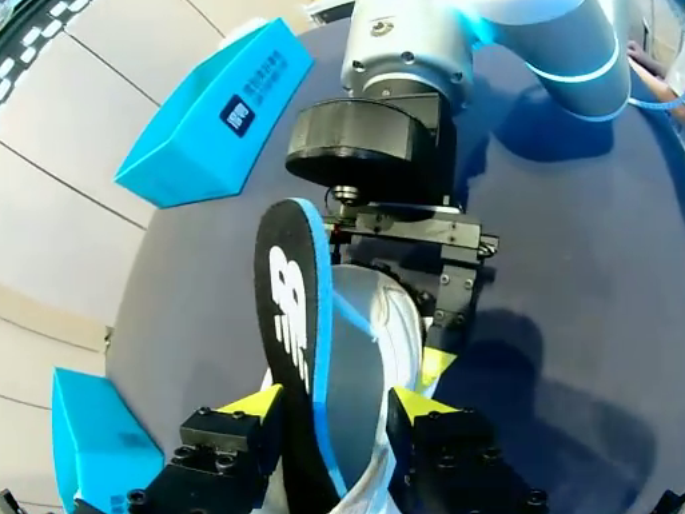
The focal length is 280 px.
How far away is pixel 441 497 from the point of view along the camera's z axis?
1.80 inches

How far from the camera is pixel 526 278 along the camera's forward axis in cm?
19.0

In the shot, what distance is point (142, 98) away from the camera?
4.555 ft

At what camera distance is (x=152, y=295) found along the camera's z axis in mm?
415

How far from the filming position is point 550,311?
17.1cm

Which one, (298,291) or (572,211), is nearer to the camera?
(298,291)

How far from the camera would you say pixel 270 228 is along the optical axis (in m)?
0.119

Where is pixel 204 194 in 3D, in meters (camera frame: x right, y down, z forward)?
(-0.224, -0.107, 0.418)

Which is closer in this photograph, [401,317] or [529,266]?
[401,317]

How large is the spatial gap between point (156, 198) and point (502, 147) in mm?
586

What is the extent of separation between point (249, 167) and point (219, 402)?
0.333m

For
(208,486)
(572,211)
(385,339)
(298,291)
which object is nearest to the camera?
(208,486)

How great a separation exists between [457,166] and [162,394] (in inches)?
18.88

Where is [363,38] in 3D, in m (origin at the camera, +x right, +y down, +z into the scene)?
(0.015, -0.146, 0.146)

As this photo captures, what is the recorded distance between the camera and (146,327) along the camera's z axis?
0.392 meters

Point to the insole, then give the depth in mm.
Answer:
[293, 341], 111 mm

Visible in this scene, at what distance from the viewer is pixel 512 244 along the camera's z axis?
20.5 cm

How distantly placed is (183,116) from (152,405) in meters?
0.623
